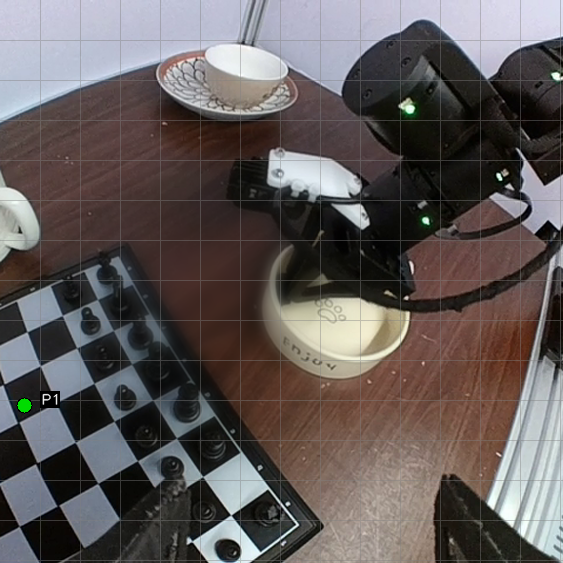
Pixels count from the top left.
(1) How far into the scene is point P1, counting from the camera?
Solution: ~21.6 centimeters.
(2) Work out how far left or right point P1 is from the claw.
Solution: 20.0 centimeters to the left.
